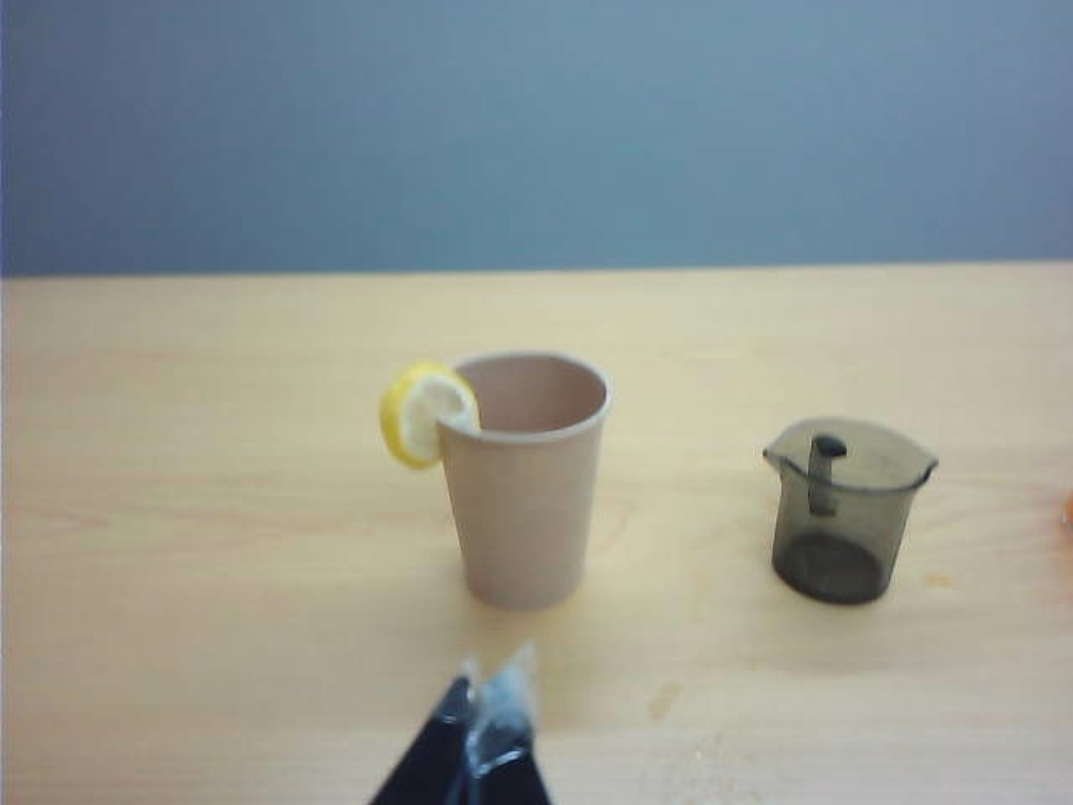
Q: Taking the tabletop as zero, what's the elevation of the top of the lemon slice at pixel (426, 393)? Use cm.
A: 10.5 centimeters
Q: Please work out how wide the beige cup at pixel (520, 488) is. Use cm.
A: 5.9 centimeters
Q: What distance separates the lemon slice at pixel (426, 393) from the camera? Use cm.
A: 28.2 centimeters
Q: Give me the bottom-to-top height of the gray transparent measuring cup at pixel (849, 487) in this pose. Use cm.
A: 6.1 centimeters
